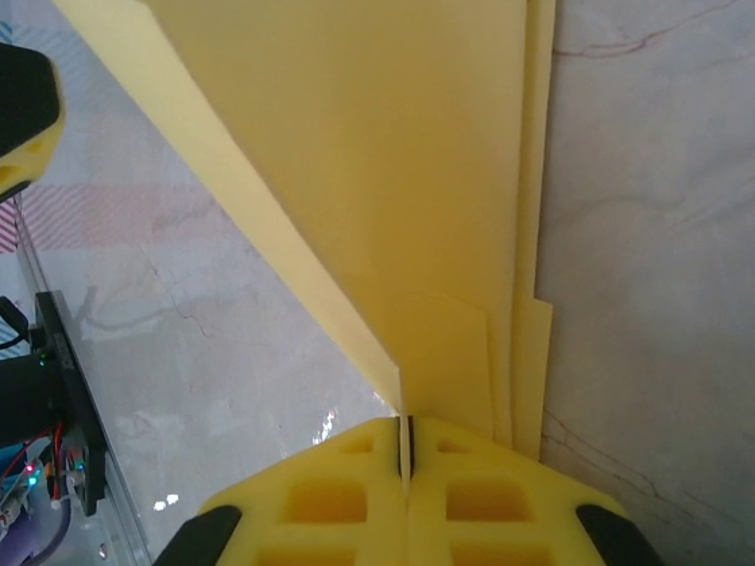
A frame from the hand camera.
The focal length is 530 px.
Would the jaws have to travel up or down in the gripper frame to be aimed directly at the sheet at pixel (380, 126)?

Up

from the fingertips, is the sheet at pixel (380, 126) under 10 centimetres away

Yep

